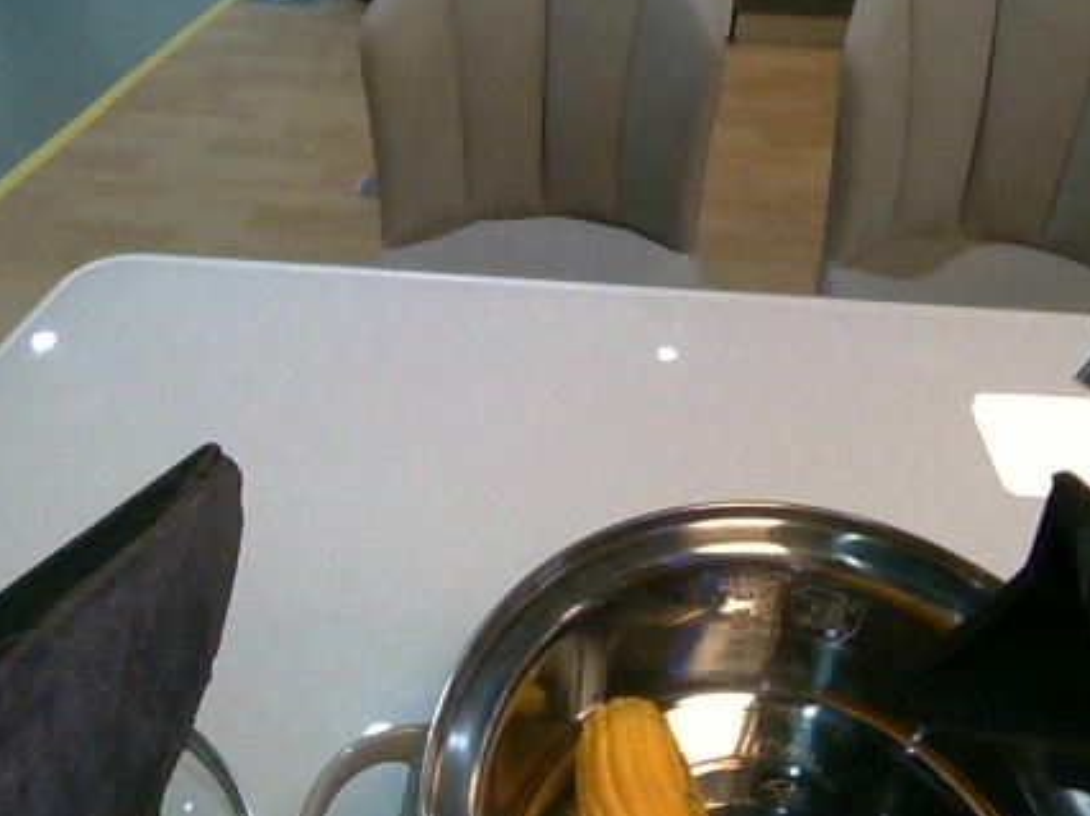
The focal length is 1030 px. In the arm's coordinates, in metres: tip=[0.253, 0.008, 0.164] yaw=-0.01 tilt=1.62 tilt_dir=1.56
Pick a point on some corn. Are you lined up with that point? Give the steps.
Corn: pixel (643, 804)
Going straight down, the gripper lands: below the picture
Error right in the picture ≈ 0.026 m
Error up in the picture ≈ 0.146 m
Picture right, in the arm's axes = (cos(yaw), sin(yaw)) = (cos(-0.01), sin(-0.01)) = (1.000, -0.010)
Picture up, in the arm's axes = (-sin(yaw), cos(yaw)) = (0.010, 1.000)
Move = error right * picture right + error up * picture up = 0.026 * (1.000, -0.010) + 0.146 * (0.010, 1.000) = (0.027, 0.146) m
Target = tip + move = (0.253, 0.008) + (0.027, 0.146) = (0.280, 0.154) m
Distance to move = sqrt(0.027^2 + 0.146^2) = 0.148 m
Lined up (within 0.02 m)? 0.148 >= 0.02, so no
